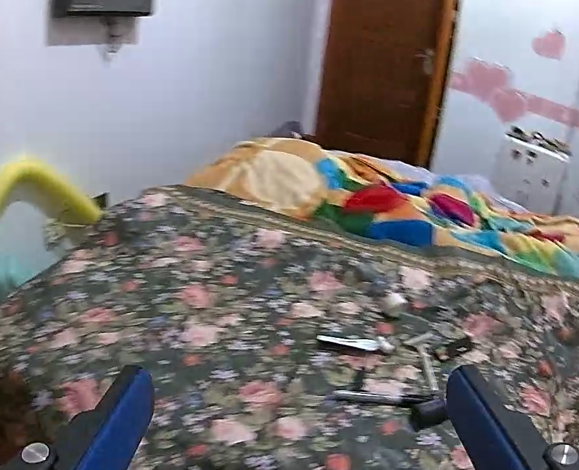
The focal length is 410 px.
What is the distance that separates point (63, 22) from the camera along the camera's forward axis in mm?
1009

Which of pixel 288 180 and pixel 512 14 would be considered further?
pixel 512 14

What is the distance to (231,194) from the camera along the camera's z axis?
2.887ft

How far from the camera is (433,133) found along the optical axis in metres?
2.18

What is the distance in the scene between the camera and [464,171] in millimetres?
2161

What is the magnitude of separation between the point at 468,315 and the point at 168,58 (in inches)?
59.56

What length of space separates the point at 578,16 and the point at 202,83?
2.07 m

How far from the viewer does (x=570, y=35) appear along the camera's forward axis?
1.62 meters

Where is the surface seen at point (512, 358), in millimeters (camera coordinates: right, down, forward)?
(350, 189, 542)

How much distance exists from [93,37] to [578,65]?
2.33 m

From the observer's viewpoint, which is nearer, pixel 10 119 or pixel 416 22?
pixel 10 119

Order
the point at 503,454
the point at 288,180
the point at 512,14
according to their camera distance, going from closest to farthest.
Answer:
the point at 503,454 < the point at 288,180 < the point at 512,14

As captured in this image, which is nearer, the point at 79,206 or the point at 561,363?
the point at 561,363

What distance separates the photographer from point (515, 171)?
5.679 ft

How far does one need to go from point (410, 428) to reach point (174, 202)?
2.068 ft

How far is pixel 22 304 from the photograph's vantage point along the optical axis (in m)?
0.53

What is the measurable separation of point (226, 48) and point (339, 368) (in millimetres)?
1823

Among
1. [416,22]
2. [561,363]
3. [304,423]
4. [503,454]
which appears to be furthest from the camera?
[416,22]

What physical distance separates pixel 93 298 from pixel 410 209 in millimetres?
644

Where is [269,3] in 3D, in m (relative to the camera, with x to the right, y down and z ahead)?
(-0.126, -1.380, 2.122)

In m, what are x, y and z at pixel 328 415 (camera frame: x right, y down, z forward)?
(0.046, 0.214, 0.444)

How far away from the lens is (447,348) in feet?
1.82

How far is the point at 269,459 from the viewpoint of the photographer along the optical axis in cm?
37.8
